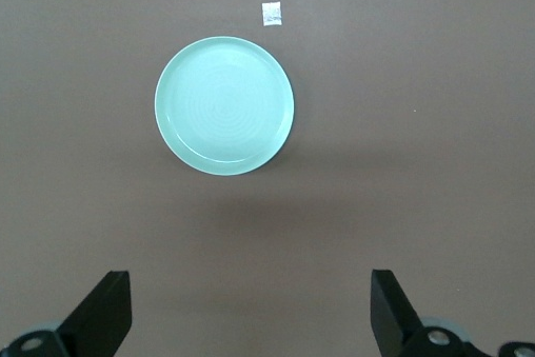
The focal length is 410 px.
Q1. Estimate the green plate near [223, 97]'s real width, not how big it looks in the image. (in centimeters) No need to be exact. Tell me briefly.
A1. The green plate near [223, 97] measures 18 centimeters across.

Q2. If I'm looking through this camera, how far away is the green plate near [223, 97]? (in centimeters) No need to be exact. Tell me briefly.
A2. The estimated depth of the green plate near [223, 97] from the camera is 55 centimeters.

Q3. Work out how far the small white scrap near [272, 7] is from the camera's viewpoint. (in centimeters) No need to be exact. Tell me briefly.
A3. The distance from the camera to the small white scrap near [272, 7] is 53 centimeters.

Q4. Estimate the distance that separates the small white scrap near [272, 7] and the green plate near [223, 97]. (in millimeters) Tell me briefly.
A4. Straight-line distance, the small white scrap near [272, 7] to the green plate near [223, 97]: 134 millimeters.

